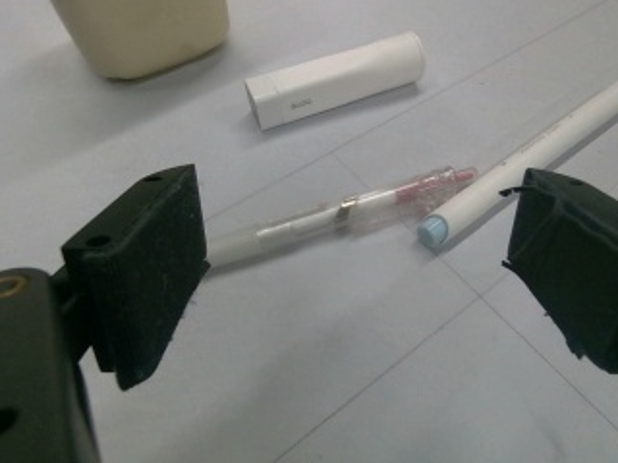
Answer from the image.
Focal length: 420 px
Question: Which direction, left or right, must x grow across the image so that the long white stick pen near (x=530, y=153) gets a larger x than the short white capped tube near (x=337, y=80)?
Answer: right

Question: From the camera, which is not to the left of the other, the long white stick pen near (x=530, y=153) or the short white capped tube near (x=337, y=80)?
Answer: the long white stick pen

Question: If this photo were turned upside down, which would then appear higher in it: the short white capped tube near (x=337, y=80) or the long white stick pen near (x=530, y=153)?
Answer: the long white stick pen

